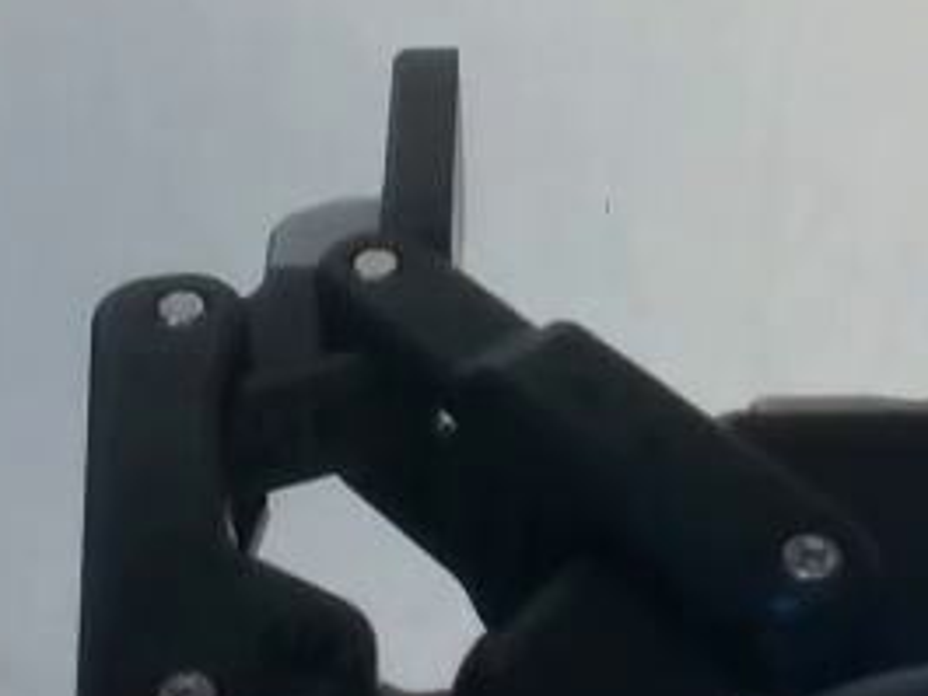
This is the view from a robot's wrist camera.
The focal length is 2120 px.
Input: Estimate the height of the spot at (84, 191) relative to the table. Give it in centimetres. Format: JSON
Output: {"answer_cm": 0.0}
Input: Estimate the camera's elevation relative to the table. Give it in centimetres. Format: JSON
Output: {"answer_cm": 47.9}
